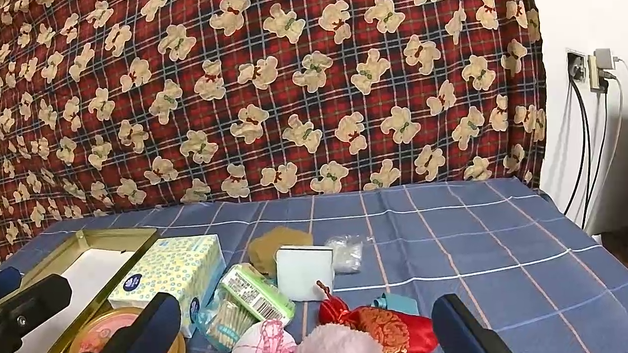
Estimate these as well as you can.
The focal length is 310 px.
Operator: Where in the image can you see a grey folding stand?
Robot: The camera can't see the grey folding stand from here.
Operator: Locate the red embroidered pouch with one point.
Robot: column 401, row 338
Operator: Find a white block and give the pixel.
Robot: column 304, row 271
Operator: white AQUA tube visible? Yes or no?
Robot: no
